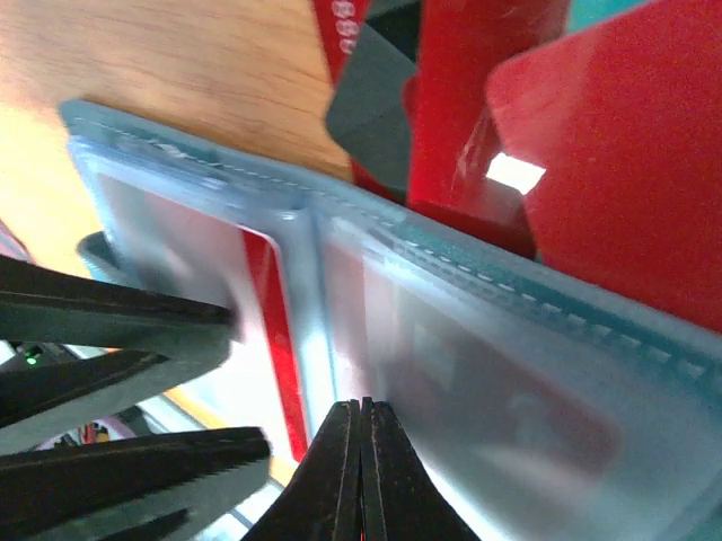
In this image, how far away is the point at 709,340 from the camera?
0.049 m

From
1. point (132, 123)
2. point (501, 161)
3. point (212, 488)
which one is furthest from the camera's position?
point (132, 123)

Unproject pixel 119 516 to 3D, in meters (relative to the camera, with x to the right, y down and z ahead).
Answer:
(-0.034, 0.035, 0.062)

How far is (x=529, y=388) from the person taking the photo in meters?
0.065

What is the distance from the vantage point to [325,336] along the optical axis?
0.094m

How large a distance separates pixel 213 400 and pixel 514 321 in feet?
0.358

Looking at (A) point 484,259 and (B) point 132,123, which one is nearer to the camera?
(A) point 484,259

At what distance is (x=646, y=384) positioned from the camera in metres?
0.054

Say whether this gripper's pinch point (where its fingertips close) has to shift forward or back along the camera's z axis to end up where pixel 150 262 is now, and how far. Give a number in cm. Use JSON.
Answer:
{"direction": "forward", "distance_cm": 1.8}

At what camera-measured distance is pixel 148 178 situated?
0.091 m

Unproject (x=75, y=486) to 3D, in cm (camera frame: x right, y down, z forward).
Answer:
(-3.8, 2.9, 5.9)

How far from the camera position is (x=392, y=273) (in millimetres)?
71

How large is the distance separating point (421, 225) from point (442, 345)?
0.020 m

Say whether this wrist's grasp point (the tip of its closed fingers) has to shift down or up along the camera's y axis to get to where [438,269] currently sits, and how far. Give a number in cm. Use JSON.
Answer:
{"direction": "up", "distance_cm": 3.3}

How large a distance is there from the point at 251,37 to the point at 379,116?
0.085 ft

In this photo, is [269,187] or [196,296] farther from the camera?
[196,296]

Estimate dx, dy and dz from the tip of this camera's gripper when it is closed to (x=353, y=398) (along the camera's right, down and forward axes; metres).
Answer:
(-0.002, -0.005, 0.004)

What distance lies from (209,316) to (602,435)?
7.8 centimetres

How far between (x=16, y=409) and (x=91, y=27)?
8.3cm

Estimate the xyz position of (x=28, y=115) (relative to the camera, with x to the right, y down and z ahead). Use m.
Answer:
(-0.102, -0.047, 0.136)

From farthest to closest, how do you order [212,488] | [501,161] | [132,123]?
1. [132,123]
2. [212,488]
3. [501,161]

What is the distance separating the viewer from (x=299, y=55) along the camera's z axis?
66 millimetres

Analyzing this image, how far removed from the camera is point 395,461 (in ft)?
0.219

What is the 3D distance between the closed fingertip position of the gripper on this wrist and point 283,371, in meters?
0.022

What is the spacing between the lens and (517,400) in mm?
68

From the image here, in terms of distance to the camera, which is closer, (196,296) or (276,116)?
(276,116)

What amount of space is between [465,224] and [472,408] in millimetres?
33
